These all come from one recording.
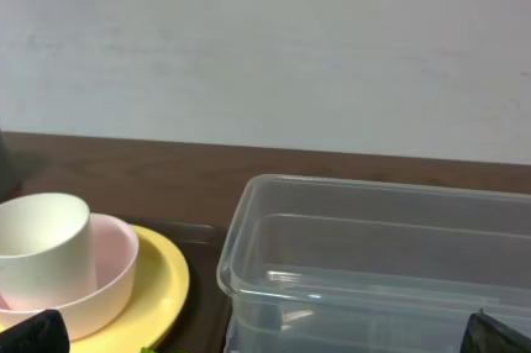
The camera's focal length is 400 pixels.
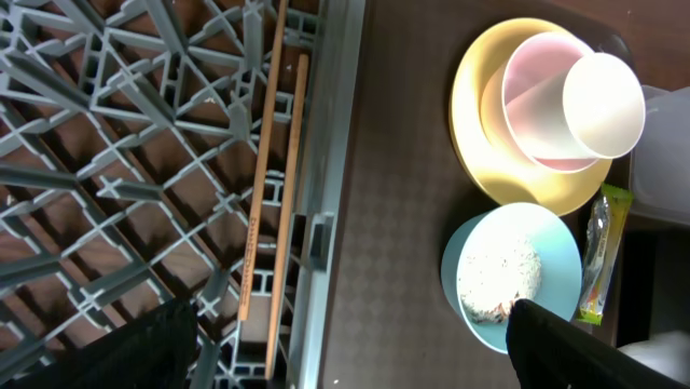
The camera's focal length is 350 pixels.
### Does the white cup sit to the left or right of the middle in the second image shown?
Right

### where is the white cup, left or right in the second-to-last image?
Left

